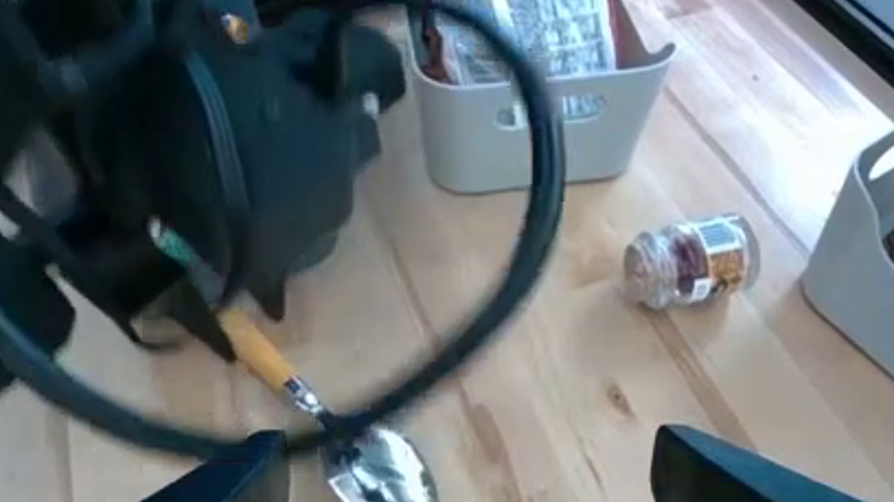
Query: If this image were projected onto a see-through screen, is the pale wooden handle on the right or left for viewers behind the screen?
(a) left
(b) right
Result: (b)
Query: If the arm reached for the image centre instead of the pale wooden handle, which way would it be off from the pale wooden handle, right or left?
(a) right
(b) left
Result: (a)
